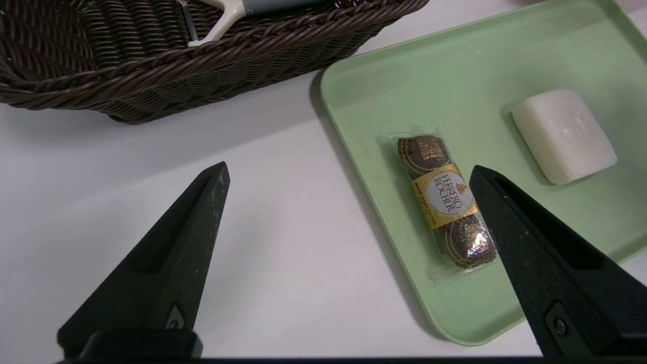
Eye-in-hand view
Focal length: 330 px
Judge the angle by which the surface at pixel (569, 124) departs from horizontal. 0 degrees
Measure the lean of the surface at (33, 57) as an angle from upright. 14 degrees
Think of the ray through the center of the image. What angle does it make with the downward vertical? 21 degrees
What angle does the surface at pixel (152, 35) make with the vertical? 88 degrees
